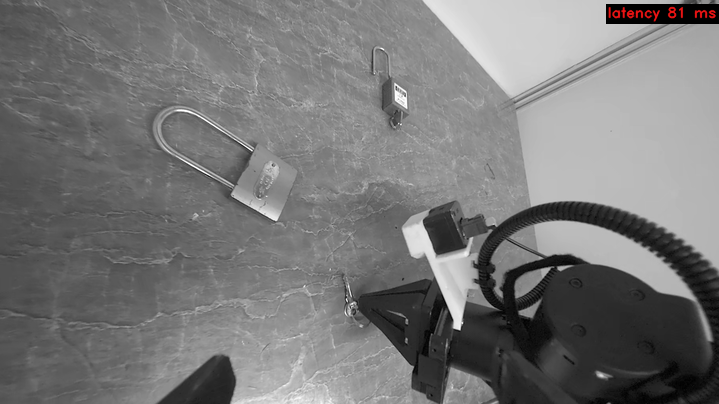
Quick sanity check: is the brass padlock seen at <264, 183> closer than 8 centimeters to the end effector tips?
no
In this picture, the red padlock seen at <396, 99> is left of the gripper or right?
right
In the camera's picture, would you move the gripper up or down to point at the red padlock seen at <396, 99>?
up
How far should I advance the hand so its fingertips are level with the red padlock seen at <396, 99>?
~35.8 centimeters
